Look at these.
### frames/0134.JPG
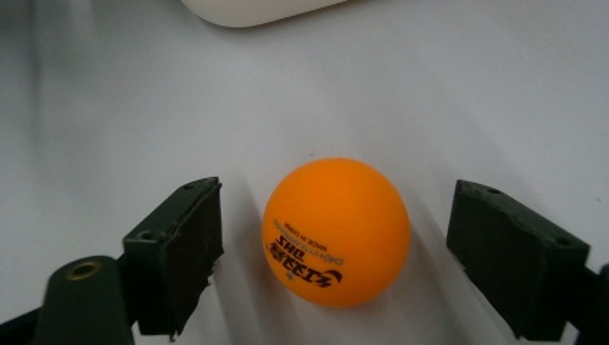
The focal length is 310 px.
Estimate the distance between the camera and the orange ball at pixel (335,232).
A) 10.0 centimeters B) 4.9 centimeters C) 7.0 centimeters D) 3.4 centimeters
C
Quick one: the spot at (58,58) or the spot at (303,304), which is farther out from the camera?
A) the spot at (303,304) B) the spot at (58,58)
B
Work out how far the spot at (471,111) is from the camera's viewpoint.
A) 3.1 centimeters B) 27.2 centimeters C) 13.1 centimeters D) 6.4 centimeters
C
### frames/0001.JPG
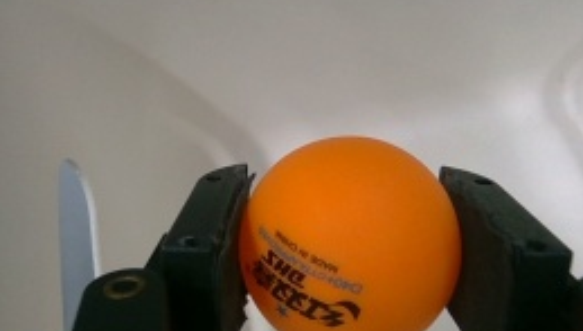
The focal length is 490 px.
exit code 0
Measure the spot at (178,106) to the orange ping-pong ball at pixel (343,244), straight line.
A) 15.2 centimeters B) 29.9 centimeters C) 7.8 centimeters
A
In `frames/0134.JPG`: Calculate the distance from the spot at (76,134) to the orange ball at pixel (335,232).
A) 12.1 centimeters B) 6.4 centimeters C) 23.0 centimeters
A
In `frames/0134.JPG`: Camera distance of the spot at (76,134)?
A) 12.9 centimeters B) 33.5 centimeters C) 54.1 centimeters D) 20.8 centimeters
A
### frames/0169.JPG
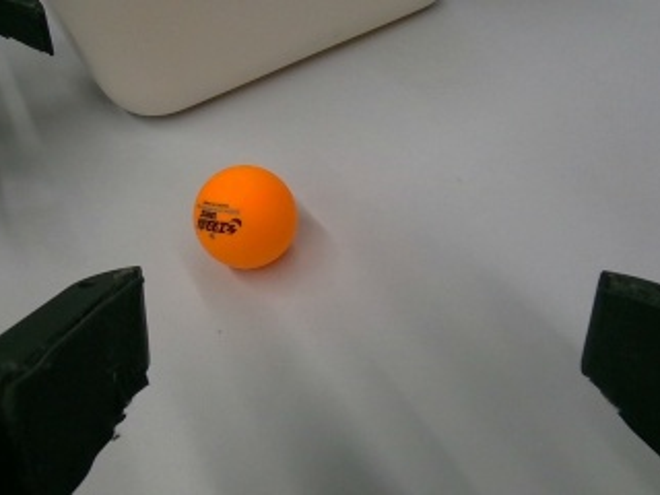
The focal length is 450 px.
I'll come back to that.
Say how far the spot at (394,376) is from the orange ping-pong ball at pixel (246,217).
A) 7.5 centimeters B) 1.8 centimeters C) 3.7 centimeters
A
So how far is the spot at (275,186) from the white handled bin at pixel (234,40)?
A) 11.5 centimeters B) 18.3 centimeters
A
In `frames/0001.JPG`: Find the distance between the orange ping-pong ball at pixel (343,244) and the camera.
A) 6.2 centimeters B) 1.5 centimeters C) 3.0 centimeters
A
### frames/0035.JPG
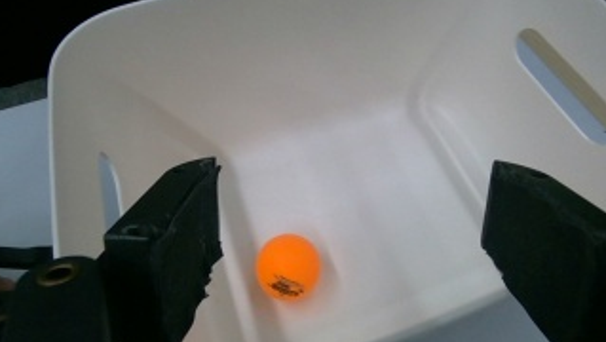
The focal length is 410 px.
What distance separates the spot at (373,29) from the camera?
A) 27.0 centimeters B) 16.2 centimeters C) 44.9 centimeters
A
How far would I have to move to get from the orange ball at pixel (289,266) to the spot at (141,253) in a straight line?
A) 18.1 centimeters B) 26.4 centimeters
A
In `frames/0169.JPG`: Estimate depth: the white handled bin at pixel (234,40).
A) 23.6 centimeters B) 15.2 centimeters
A
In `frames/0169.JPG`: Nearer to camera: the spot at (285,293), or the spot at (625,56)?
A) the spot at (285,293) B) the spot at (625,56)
A
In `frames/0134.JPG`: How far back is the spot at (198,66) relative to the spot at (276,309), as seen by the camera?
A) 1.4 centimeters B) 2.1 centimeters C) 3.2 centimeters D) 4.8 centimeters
D
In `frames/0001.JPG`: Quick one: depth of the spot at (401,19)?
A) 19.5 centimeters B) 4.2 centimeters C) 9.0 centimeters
A
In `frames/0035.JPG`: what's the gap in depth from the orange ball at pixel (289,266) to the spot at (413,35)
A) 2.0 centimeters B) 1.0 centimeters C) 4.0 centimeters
C
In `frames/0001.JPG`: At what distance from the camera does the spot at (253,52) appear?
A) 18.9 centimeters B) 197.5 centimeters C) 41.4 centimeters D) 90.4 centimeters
A
